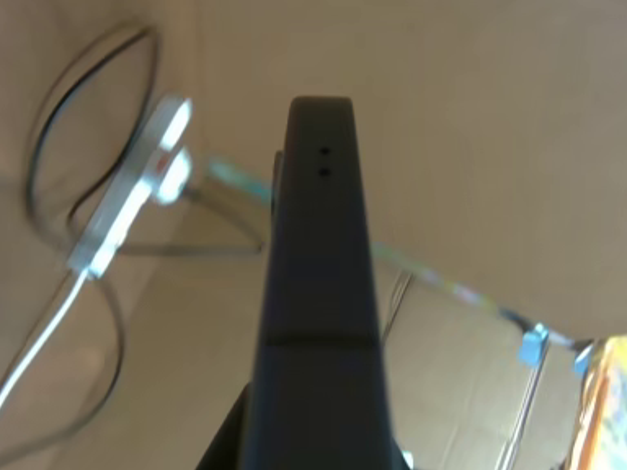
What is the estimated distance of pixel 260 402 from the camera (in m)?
0.063

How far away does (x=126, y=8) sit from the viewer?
383mm

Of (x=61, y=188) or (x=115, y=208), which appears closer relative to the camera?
(x=61, y=188)

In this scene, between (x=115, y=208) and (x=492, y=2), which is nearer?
(x=492, y=2)

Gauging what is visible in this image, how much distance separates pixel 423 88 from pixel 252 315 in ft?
1.913

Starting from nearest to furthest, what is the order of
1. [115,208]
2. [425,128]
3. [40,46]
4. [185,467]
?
[40,46] < [115,208] < [425,128] < [185,467]

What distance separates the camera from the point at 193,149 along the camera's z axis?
0.813 meters

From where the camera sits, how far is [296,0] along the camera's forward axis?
0.478 metres

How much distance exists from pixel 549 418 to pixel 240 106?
81.9cm

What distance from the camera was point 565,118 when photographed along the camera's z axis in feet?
1.565

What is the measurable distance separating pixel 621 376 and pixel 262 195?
79.1cm

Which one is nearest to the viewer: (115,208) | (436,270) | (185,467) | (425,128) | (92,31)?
(92,31)

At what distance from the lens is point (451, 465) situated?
3.229 feet

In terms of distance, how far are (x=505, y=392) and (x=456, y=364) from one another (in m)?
0.108

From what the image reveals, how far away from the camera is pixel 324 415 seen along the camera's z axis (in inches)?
2.41

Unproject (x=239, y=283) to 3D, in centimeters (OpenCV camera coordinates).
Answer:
(-13.9, 8.9, 98.6)

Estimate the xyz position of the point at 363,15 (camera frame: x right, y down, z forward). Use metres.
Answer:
(0.043, -0.192, 0.461)

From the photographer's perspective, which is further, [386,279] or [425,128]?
[386,279]

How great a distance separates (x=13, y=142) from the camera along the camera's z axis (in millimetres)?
321

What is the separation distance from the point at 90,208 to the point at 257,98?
10.68 inches

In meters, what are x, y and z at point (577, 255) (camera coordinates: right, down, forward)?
(0.340, 0.026, 0.700)

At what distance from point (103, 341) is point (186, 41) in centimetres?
49.7

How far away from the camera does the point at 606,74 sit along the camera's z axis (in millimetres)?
412
